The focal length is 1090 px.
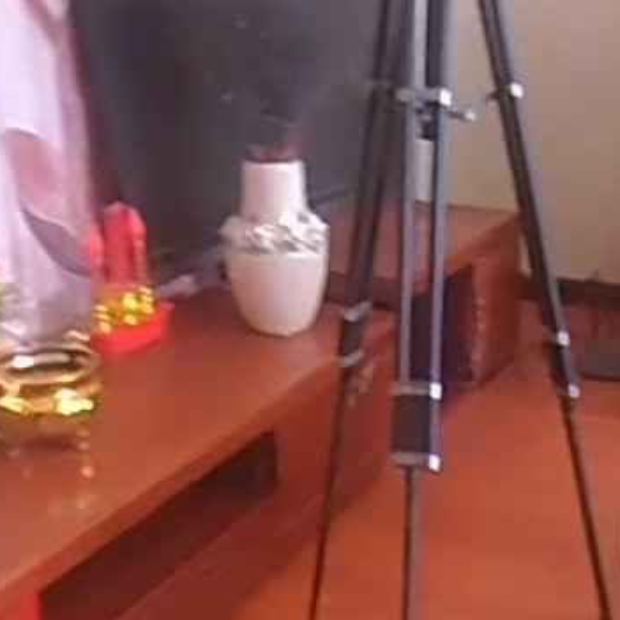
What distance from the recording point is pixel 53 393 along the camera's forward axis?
4.833 ft

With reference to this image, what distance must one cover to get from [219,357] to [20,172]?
1.462ft

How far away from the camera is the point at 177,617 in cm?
156.0

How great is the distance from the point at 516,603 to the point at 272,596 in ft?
1.439

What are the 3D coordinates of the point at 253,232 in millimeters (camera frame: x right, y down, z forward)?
(-93, -132, 1897)

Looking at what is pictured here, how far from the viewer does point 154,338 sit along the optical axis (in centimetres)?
182.4

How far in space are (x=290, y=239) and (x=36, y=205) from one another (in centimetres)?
42.9

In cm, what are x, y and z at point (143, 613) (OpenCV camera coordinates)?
(-22.9, 42.5, 154.6)

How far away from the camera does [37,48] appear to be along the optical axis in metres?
1.916

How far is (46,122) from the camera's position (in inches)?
76.91

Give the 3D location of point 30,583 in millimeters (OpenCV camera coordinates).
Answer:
(-323, 322, 1316)

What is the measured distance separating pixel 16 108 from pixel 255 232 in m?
0.429

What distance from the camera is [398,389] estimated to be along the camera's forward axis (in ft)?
2.937

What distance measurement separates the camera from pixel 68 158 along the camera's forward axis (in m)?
2.025

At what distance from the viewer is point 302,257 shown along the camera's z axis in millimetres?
1896

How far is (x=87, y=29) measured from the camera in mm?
1937

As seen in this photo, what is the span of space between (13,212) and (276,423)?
0.556 m

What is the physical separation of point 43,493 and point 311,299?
0.664 m
